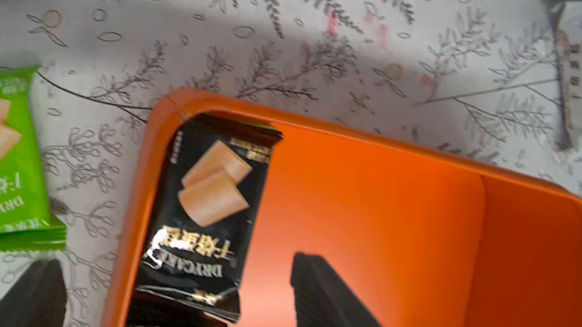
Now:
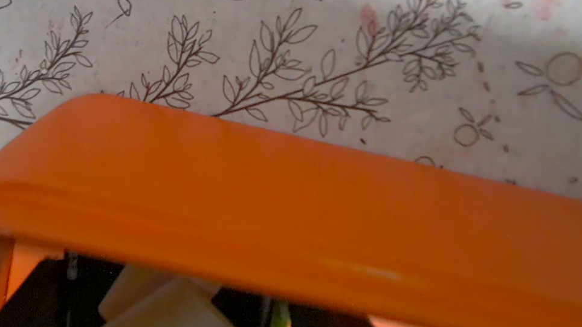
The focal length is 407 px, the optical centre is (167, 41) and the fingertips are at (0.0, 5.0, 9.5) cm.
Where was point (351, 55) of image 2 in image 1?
[298, 66]
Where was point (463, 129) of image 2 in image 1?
[352, 103]
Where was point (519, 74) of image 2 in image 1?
[375, 75]
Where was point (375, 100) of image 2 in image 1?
[310, 88]
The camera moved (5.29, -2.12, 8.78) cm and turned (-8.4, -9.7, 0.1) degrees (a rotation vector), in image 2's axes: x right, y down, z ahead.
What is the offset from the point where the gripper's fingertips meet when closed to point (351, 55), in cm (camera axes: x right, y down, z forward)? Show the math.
Match in image 1: (298, 66)
Lens distortion: small
Without the rotation = (298, 66) rotated by (8.4, 9.7, -0.1) degrees = (380, 5)
Disparity in y = 5 − 55 = -50 px
Pixels from centre = 5 − 41 = -36 px
Depth = (focal length × move down − pixels from centre × move ahead) ÷ disparity = (407 × (-2.12) − (-36) × 8.78) ÷ (-50) = (-862.84 − (-316.08)) ÷ (-50) = -546.76 ÷ (-50) = 10.9 cm
Right of the camera = (x − centre x) × depth ÷ focal length = (351 − 167) × 10.9 ÷ 407 = 4.9 cm
Down from the camera = (y − centre y) × depth ÷ focal length = (55 − 41) × 10.9 ÷ 407 = 0.4 cm
Offset = (right, down, depth) − fingertips = (4.9, 0.4, 10.9) − (0.0, 5.0, 9.5) = (4.9, -4.6, 1.4) cm
If I closed now, would that point be between the fingertips? no
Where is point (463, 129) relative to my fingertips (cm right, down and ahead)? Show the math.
Match in image 1: (352, 103)
Lens distortion: small
Without the rotation = (352, 103) rotated by (8.4, 9.7, -0.1) degrees = (440, 45)
Disparity in y = 45 − 129 = -84 px
Pixels from centre = 45 − 41 = 4 px
Depth = (focal length × move down − pixels from centre × move ahead) ÷ disparity = (407 × (-2.12) − 4 × 8.78) ÷ (-84) = (-862.84 − 35.12) ÷ (-84) = -897.96 ÷ (-84) = 10.7 cm
Right of the camera = (x − centre x) × depth ÷ focal length = (463 − 167) × 10.7 ÷ 407 = 7.8 cm
Down from the camera = (y − centre y) × depth ÷ focal length = (129 − 41) × 10.7 ÷ 407 = 2.3 cm
Offset = (right, down, depth) − fingertips = (7.8, 2.3, 10.7) − (0.0, 5.0, 9.5) = (7.8, -2.7, 1.2) cm
If I closed now, would that point be between the fingertips? no
